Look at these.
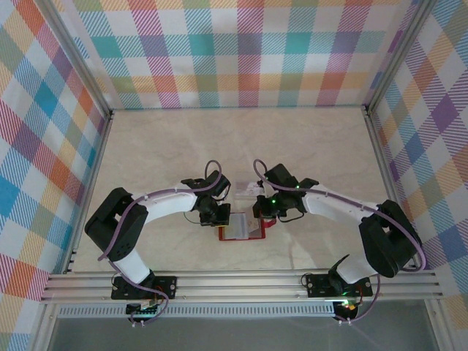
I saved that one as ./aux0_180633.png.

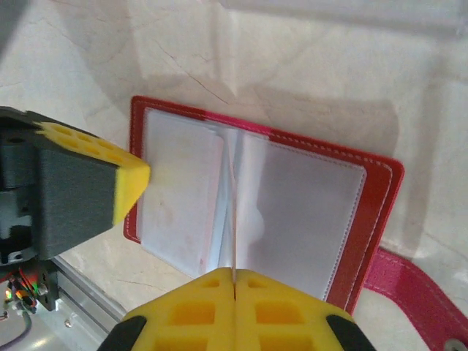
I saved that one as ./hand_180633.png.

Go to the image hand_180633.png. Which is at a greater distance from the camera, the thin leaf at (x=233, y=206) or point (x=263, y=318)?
The thin leaf at (x=233, y=206).
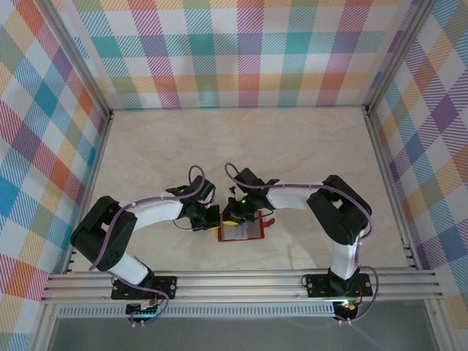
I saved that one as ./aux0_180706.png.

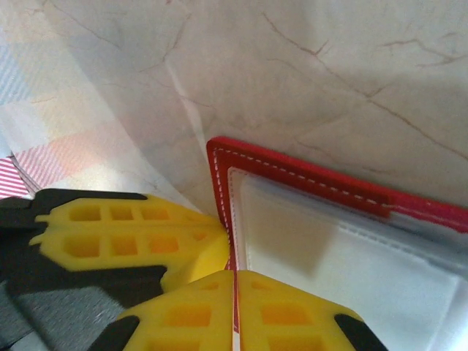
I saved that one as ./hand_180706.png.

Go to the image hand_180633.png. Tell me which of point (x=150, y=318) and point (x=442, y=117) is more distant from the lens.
Point (x=442, y=117).
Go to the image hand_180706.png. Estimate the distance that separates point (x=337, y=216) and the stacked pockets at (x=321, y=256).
1.5 centimeters.
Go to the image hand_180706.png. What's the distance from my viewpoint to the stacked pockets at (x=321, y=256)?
8.1 centimeters.
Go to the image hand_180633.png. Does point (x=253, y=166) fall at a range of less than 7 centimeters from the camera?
No.
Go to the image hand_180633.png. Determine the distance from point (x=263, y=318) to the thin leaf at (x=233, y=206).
8.6 centimeters.
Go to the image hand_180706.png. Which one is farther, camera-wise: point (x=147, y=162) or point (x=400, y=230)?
Point (x=147, y=162).
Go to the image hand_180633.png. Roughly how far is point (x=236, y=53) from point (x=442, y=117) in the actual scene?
9.2 centimeters.
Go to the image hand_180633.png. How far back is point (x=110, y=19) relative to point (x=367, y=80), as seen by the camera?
7.0 centimeters.
